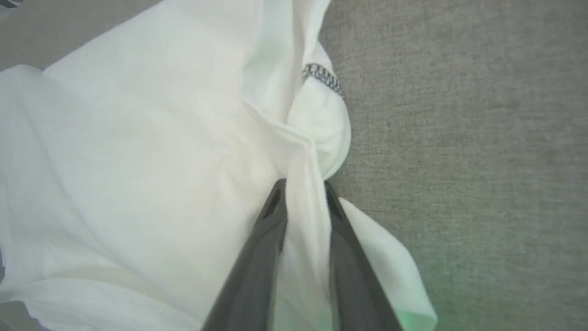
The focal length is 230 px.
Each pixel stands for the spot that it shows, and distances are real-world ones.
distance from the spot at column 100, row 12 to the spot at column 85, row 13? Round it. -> About 0.02 metres.
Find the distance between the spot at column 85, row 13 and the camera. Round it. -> About 0.16 metres.
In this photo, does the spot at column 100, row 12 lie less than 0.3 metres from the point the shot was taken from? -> Yes.
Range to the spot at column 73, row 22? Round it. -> About 0.17 metres.
